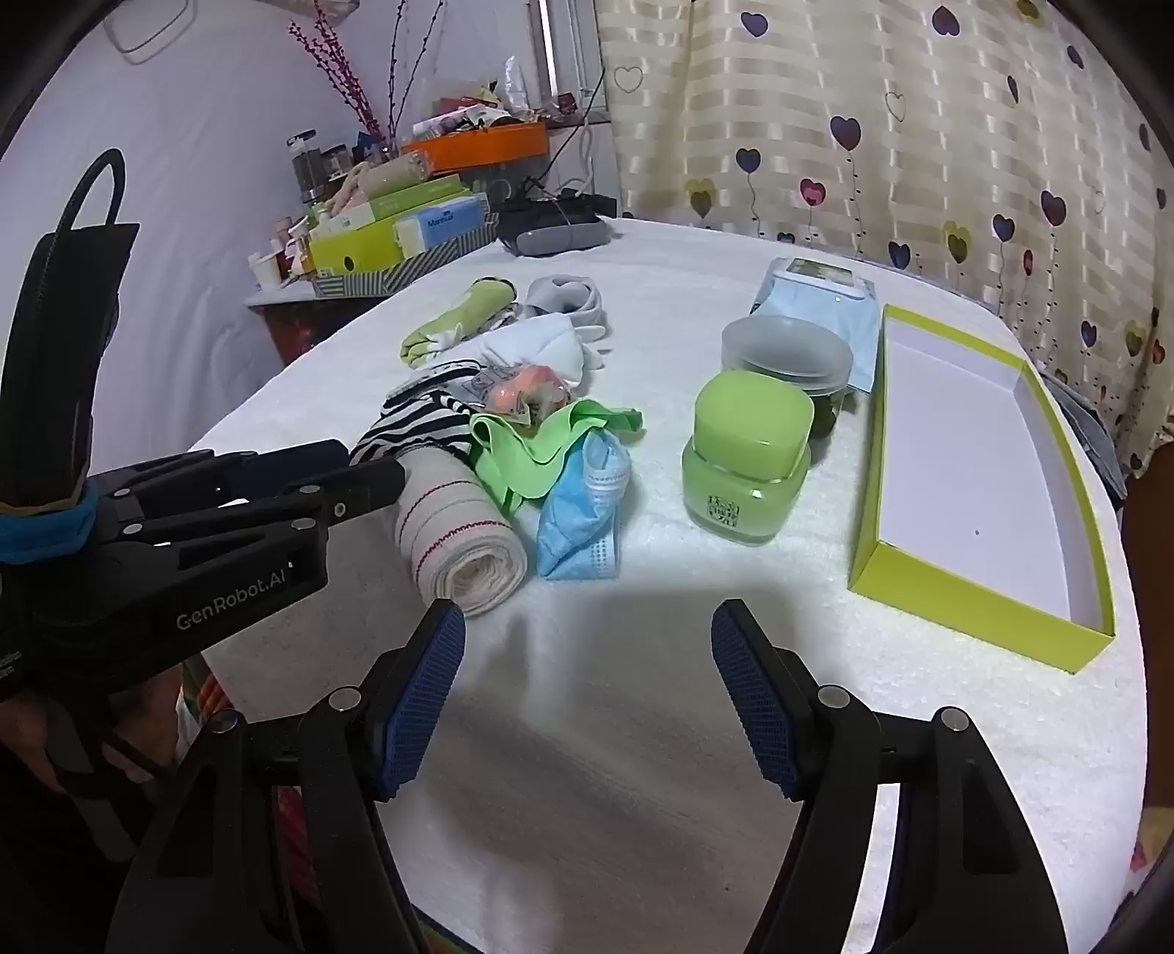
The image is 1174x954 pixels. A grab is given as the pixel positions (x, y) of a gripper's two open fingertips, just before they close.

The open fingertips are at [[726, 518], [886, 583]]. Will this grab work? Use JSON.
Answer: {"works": false, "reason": "slips"}

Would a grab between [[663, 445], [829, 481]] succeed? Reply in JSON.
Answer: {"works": true}

